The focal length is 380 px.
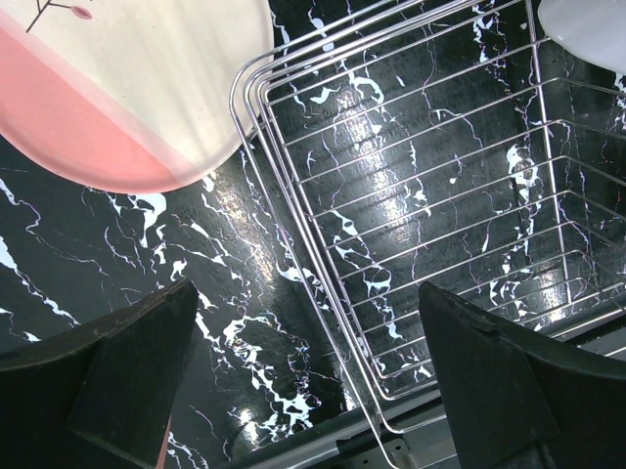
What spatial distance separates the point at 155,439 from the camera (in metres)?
0.109

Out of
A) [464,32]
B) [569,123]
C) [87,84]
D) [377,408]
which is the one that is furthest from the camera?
[377,408]

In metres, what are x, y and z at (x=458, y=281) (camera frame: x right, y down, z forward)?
(0.138, 0.042, 0.366)

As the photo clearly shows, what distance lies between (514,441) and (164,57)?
289 millimetres

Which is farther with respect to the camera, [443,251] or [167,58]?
[443,251]

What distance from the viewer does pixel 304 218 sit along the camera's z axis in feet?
1.065

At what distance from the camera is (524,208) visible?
346 mm

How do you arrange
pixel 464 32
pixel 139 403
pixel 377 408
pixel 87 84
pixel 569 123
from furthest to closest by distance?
pixel 377 408
pixel 569 123
pixel 464 32
pixel 87 84
pixel 139 403

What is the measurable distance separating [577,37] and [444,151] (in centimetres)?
12.6

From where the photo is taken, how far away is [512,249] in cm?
36.0

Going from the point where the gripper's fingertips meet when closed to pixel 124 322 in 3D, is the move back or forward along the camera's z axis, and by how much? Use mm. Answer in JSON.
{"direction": "back", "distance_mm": 54}

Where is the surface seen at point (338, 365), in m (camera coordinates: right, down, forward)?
(0.025, 0.130, 0.386)

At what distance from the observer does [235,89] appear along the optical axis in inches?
10.82

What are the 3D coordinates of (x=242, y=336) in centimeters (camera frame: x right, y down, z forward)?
(-6.8, 9.3, 36.0)

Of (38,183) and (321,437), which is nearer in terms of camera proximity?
(38,183)

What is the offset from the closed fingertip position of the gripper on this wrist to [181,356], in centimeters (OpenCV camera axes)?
(-4.4, 2.2, -1.8)

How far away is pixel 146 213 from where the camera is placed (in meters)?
0.308

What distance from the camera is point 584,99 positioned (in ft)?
1.035

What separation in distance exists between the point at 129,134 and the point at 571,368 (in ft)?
0.968

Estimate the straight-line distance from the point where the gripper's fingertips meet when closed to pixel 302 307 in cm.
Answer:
21.2

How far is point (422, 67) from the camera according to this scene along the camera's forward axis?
292 mm

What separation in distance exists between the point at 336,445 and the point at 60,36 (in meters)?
0.455

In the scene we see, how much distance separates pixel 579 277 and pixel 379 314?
0.208m

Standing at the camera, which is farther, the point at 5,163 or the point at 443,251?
the point at 443,251

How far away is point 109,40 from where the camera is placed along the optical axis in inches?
10.06

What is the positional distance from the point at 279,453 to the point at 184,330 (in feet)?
1.169

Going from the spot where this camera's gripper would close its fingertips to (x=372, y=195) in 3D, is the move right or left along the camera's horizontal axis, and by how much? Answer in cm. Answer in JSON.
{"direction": "right", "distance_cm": 5.1}
